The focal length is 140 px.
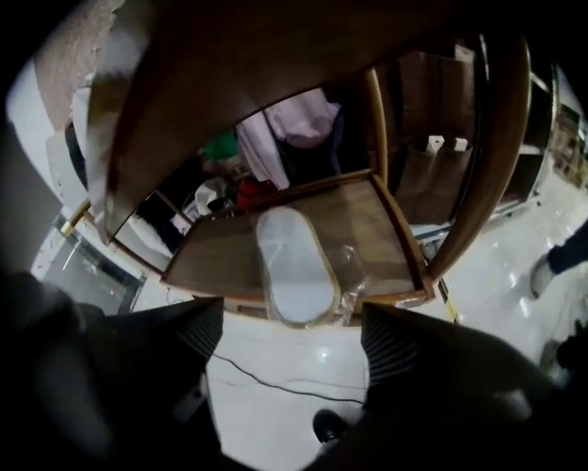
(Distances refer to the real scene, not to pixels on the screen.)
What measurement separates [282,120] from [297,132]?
5.3 centimetres

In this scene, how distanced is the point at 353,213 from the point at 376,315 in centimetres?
21.1

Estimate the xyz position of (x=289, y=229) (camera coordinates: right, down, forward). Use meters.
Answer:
(-0.007, -0.006, 0.237)

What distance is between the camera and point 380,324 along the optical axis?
57 millimetres

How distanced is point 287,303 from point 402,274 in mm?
148

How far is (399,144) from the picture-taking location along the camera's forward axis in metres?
0.245

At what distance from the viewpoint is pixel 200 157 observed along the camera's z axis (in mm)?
733

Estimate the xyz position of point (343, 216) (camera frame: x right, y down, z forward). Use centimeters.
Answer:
(9.2, -3.1, 25.0)

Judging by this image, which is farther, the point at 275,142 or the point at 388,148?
the point at 275,142

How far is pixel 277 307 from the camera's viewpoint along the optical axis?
6.13 inches

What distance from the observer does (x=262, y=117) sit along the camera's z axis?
34.4 cm

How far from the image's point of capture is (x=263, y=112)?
335 mm

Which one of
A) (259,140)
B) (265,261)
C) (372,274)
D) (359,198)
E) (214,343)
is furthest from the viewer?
(259,140)

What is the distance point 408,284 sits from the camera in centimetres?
13.4

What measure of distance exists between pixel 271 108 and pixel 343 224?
374 millimetres

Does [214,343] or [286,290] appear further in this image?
[286,290]

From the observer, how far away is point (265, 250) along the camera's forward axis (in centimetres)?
22.8

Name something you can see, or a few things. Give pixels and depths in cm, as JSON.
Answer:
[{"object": "slipper", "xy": [295, 268], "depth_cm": 18.3}]
